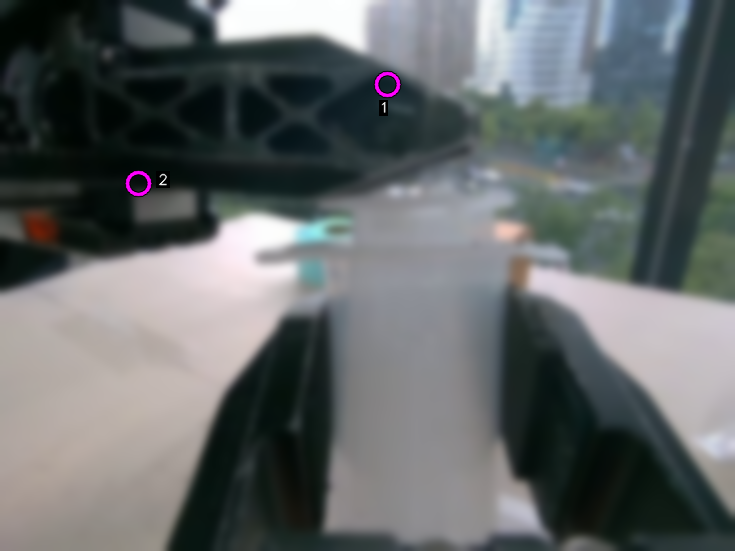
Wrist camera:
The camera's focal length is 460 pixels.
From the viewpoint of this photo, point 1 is 7 centimetres away.
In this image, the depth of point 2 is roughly 9 centimetres.
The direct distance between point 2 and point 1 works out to 5 centimetres.
